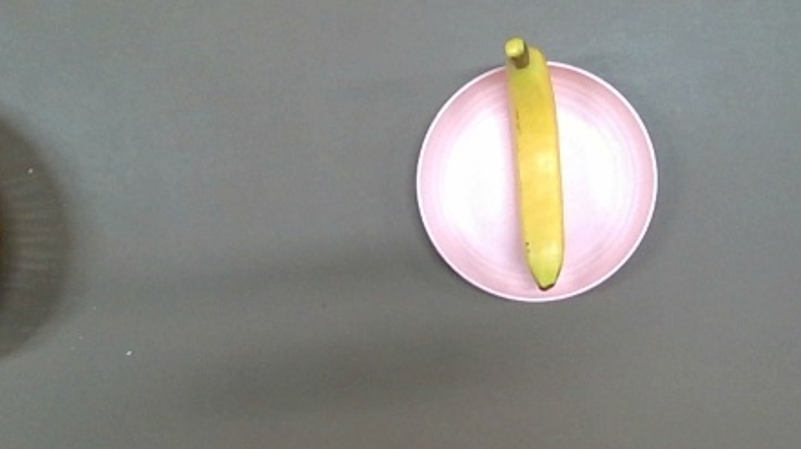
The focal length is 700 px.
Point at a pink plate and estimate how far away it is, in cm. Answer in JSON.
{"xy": [466, 192], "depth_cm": 59.3}
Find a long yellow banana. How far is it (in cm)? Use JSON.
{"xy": [531, 89], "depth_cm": 52.1}
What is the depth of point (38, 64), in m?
0.61
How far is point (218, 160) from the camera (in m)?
0.61
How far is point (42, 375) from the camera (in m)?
0.65
